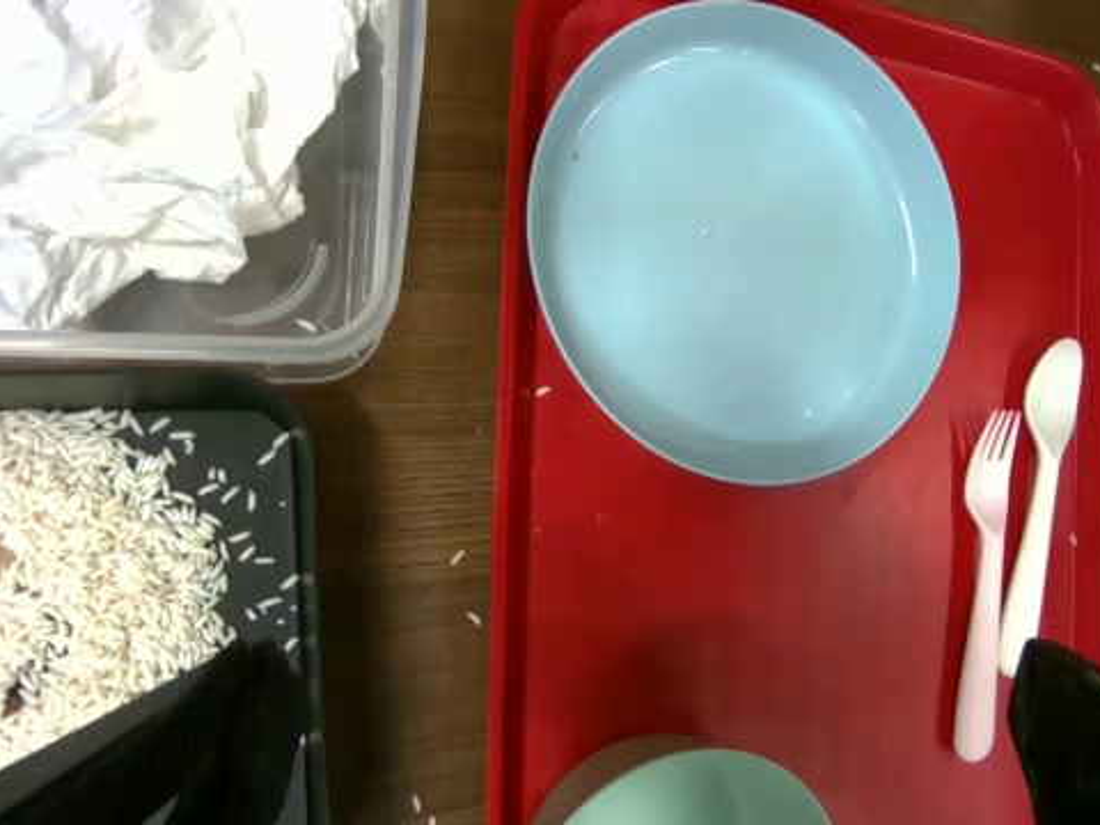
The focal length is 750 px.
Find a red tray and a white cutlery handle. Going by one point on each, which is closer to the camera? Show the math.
Red tray: pixel (729, 615), depth ≈ 29.7 cm
White cutlery handle: pixel (1030, 571), depth ≈ 34.0 cm
Comparison: 29.7 < 34.0
Answer: red tray
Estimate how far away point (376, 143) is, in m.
0.25
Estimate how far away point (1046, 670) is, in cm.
8.7
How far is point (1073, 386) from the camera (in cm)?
35.2
